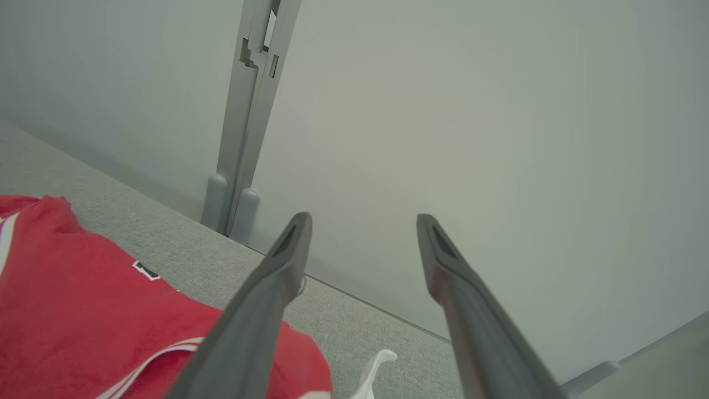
From where this photo was taken, how far away is the wall at (498, 138)? Tell me briefly. Maybe 426 millimetres.
From the camera, how far is the spot at (323, 63)? Tell me briefly. Close to 418 millimetres.
How far is the spot at (266, 94) from me, looking through this camera? Tell me briefly. 458 millimetres.
Of the spot at (651, 201) and the spot at (508, 297), which sits deeper in the scene? Tell me briefly. The spot at (508, 297).
Which object lies further away from the lens, the spot at (512, 184) or the spot at (605, 328)? Tell me briefly. The spot at (605, 328).
What's the range from the camera to the spot at (206, 172)? Tell me briefly. Around 554 millimetres.
Determine the distance from the spot at (605, 328) to the wall at (498, 138). Tell me briefly. About 517 millimetres apart.
